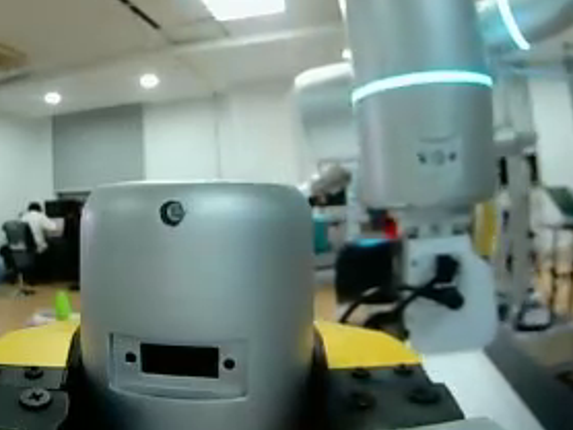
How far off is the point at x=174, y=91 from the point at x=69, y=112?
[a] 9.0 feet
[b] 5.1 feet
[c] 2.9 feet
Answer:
b
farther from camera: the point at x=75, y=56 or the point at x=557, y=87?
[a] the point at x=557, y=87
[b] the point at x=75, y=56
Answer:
a
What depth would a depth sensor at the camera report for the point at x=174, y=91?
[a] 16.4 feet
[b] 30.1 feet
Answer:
a
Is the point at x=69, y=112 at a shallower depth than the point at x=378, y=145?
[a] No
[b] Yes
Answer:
a
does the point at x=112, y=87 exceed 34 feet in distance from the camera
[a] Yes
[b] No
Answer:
b
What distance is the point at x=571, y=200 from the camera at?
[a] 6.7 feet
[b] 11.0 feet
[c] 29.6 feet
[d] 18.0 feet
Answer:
a
